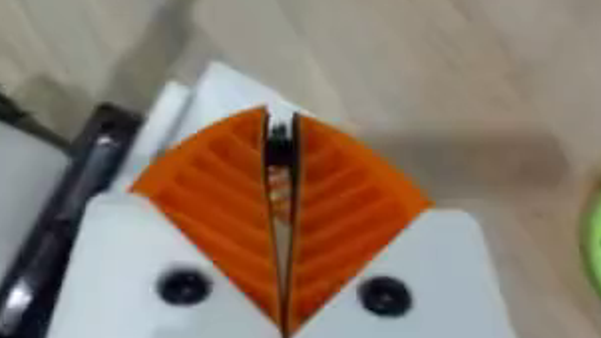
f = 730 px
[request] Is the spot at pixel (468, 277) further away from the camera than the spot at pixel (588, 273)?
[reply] Nope.
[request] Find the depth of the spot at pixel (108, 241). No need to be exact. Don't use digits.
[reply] Fifteen centimetres.
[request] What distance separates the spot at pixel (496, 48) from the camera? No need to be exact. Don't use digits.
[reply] Forty-four centimetres.
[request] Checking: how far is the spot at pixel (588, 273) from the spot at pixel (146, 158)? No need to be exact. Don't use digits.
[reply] Thirty centimetres.
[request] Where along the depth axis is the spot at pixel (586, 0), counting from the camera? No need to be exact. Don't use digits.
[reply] Forty-four centimetres.
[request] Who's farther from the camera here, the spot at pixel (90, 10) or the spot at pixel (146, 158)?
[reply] The spot at pixel (90, 10).
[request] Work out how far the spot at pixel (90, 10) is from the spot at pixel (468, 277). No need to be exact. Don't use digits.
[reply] Thirty-eight centimetres.
